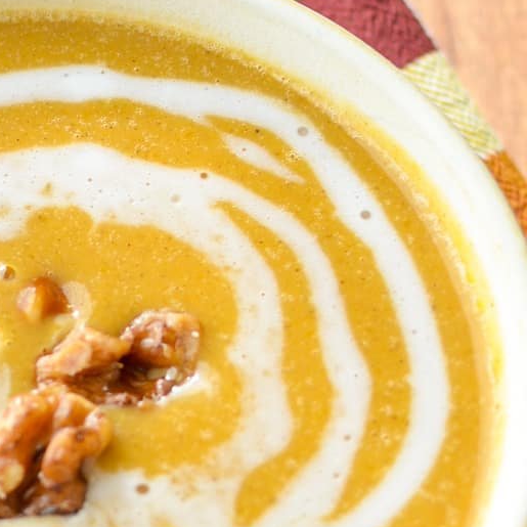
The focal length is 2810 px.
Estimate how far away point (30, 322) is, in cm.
40.9
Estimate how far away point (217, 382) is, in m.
0.402
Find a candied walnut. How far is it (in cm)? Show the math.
Pixel: (126, 359)
Edges: (36, 375), (198, 347)
Size in pixels = sqrt((198 - 36)^2 + (375 - 347)^2) = 164 px
Actual size: about 2.4 cm
Distance = focal length * actual size / size in pixels = 2810 * 2.4 / 164 = 41.1 cm
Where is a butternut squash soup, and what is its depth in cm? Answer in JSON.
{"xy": [31, 411], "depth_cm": 39.2}
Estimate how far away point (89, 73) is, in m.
0.439
